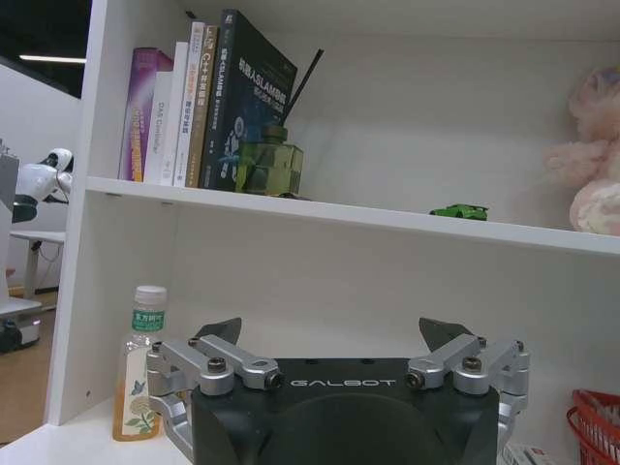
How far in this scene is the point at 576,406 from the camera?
55.2 centimetres

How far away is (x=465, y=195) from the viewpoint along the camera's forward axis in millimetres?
642

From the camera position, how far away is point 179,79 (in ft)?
1.78

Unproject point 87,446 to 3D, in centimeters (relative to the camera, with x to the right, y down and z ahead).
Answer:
(-28.6, 27.0, 48.7)

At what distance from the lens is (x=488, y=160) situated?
63.4cm

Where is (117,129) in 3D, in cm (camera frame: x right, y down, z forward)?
(-28.2, -15.7, 55.7)

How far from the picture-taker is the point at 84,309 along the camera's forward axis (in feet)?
1.76

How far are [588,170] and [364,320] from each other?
1.319 ft

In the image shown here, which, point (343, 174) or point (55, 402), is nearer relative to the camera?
point (55, 402)

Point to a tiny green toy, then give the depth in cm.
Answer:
(457,209), 48.5 cm

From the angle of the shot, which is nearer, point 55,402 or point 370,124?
point 55,402

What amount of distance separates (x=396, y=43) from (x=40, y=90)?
441.2 centimetres

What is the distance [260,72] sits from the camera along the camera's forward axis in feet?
1.97

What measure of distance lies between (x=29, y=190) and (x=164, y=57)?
2634 millimetres

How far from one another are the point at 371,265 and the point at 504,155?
0.29 metres

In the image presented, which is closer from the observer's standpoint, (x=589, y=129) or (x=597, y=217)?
(x=597, y=217)

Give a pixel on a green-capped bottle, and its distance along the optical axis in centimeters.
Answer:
(137, 372), 50.2 centimeters

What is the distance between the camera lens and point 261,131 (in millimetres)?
591

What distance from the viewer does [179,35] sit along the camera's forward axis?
2.213 ft
